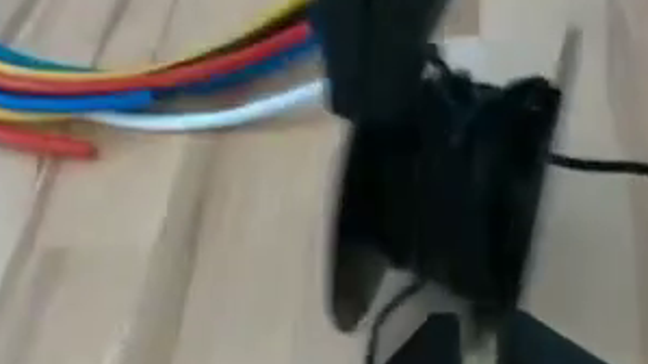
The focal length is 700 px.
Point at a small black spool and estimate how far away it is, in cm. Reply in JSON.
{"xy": [447, 163], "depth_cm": 12.5}
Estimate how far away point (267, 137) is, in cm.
20.6
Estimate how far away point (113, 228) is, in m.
0.197
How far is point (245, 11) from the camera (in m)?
0.238
